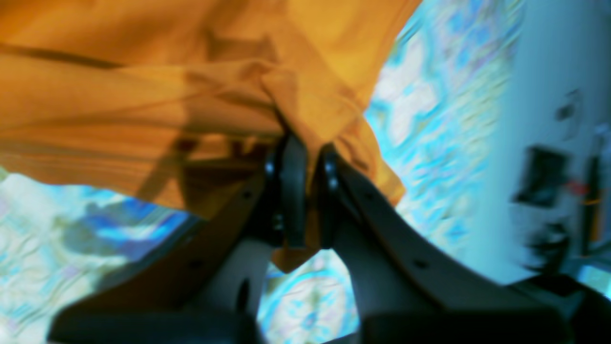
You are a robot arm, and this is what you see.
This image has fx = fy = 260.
pixel (x=359, y=214) depth estimate (millimeters) = 78
pixel (x=521, y=250) depth estimate (millimeters) = 399
pixel (x=472, y=65) depth estimate (millimeters) = 257
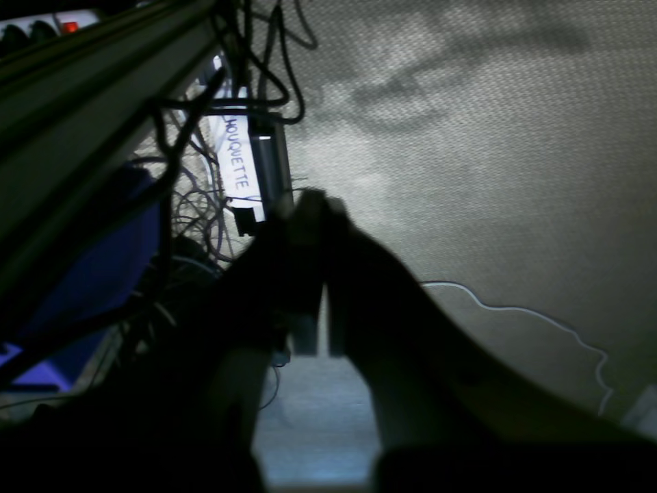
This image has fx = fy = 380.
pixel (x=577, y=83) depth estimate (millimeters) = 648
pixel (x=515, y=285) depth estimate (millimeters) = 940
pixel (x=624, y=244) depth estimate (millimeters) = 868
